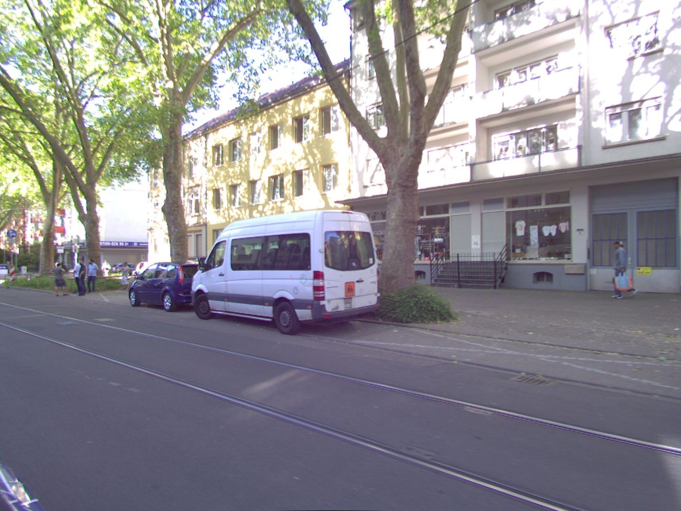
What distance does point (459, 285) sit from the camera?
19415 millimetres

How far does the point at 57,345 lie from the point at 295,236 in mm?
5038

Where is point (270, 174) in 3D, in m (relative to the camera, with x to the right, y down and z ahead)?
(-5.11, -5.71, 30.83)

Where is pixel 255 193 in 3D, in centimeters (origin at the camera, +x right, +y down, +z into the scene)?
(-666, -475, 3310)

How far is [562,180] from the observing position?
17.2 metres

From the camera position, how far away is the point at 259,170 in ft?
104

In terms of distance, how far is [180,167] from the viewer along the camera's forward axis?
18.5 m

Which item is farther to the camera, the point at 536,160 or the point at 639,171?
the point at 536,160

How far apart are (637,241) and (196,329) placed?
52.4ft

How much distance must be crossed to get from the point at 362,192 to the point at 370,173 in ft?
3.70

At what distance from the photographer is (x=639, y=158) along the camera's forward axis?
52.8 feet

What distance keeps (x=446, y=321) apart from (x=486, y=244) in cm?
1091

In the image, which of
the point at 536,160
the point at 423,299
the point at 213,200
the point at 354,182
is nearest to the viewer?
the point at 423,299

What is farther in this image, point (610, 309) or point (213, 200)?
point (213, 200)

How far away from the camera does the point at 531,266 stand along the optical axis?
60.4 feet

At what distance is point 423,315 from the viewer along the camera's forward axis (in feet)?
32.7

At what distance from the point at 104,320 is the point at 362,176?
54.5ft

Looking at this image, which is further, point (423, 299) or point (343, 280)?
point (423, 299)

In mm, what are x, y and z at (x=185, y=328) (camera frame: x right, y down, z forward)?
(-3845, 1779, 10489)

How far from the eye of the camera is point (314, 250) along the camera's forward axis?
27.7 feet

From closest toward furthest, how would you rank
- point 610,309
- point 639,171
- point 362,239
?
point 362,239 → point 610,309 → point 639,171

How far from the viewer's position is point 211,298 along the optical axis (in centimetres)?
1121

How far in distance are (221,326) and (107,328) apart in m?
2.74
